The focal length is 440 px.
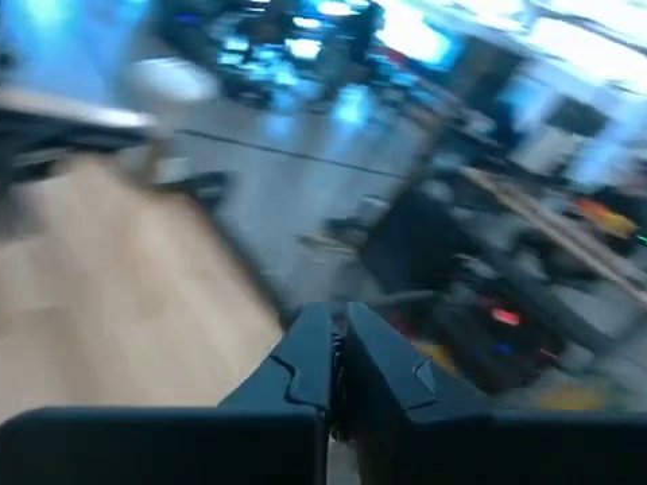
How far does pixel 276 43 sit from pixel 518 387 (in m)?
3.253

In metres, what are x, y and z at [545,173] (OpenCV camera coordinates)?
(1.394, -0.437, 2.810)

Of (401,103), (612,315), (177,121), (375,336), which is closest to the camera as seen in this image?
(375,336)

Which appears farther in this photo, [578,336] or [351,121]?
[351,121]

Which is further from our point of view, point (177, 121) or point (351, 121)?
point (351, 121)

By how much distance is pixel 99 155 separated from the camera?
2.182 feet

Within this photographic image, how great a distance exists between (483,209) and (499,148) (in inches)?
17.31

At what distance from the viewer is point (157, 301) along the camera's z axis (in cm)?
48.2

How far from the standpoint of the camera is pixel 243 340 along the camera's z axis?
50.3 cm

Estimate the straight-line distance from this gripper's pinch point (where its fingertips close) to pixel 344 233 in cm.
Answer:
291.6

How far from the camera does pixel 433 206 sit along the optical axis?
2608 millimetres

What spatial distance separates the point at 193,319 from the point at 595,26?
3.443 metres

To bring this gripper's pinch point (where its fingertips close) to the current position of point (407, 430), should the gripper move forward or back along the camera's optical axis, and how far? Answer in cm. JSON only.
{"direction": "back", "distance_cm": 5.0}

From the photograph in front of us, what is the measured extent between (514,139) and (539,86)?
38.4 cm

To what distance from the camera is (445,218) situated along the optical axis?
8.326ft

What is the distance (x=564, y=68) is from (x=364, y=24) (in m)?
1.633

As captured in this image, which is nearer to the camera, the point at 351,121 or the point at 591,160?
the point at 591,160

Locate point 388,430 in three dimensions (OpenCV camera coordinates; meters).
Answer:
(0.010, 0.029, 0.067)

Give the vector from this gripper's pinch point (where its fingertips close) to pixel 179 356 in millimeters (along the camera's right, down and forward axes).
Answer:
(-152, 97, 328)

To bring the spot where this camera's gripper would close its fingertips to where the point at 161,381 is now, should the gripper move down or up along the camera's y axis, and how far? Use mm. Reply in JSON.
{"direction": "down", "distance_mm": 113}

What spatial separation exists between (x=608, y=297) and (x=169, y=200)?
2.680 metres

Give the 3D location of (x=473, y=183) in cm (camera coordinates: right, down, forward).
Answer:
(95.2, -37.3, 282.0)

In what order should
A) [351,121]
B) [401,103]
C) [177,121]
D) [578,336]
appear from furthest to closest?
[351,121] → [401,103] → [578,336] → [177,121]

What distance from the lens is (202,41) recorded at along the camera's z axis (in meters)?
3.751

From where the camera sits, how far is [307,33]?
378.3cm

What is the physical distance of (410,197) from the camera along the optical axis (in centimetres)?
260.9

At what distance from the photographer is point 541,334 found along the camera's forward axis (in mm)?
2273
